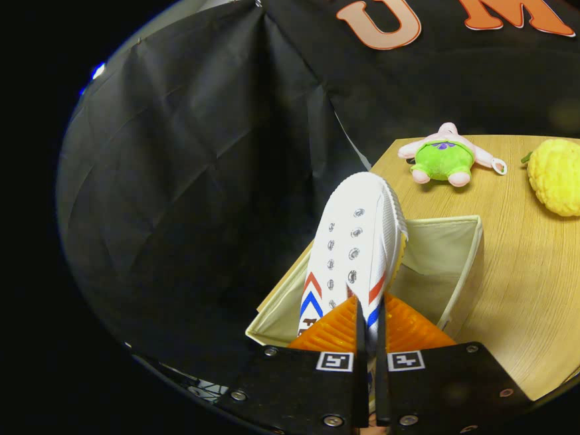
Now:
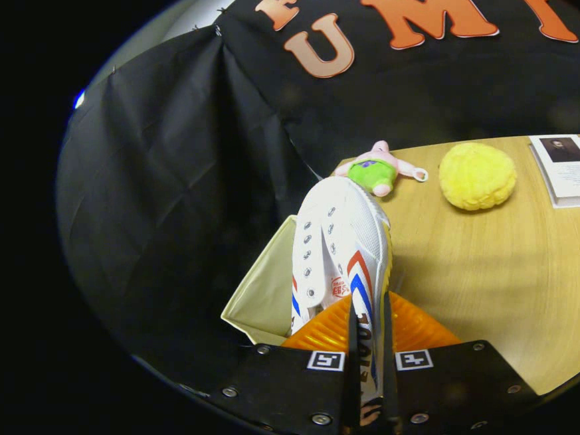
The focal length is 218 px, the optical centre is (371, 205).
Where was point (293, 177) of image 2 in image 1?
[335, 155]
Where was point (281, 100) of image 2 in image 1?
[329, 70]
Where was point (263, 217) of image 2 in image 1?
[297, 197]
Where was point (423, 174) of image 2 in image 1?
[502, 166]
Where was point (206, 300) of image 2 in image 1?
[223, 284]
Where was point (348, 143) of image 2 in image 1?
[400, 124]
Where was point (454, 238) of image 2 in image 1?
[545, 246]
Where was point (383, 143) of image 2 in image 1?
[451, 125]
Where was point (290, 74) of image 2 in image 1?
[340, 44]
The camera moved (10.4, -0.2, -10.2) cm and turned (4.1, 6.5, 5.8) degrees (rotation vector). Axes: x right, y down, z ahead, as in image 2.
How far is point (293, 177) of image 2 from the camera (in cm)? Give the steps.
Same point in image 1: (335, 155)
Lens distortion: too large to triangulate
Depth ≈ 106.4 cm
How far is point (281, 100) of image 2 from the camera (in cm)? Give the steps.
Same point in image 1: (329, 70)
Lens distortion: too large to triangulate
Depth ≈ 88.6 cm
